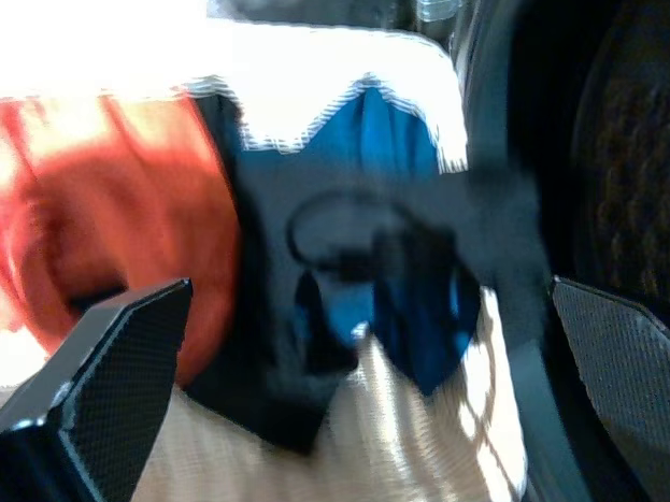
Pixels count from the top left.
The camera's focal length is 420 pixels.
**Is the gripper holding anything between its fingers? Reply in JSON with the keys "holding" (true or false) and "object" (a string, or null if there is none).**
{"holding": false, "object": null}

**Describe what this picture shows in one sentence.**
A blurry view between two open gripper fingers shows crumpled orange-red, blue and black items, which look like fabric, on a pale surface in bright light.

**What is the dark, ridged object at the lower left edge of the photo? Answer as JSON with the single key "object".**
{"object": "gripper finger"}

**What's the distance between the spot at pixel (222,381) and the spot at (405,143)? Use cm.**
18.6 centimeters

